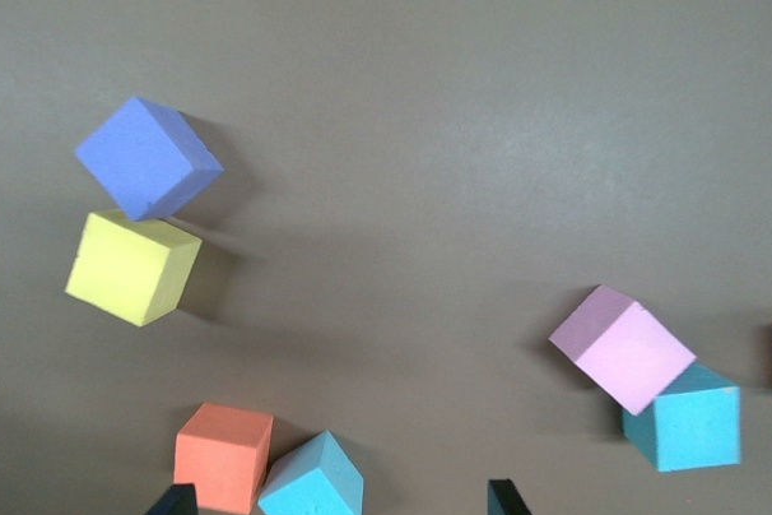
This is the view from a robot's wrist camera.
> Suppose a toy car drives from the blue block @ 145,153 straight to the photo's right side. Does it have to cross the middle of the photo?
yes
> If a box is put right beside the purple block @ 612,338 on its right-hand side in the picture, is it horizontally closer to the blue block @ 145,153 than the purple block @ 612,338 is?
no
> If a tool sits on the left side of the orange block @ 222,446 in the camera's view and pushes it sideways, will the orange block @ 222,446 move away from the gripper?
no
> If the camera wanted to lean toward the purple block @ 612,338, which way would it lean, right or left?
right
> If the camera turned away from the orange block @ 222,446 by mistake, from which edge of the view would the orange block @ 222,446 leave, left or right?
left
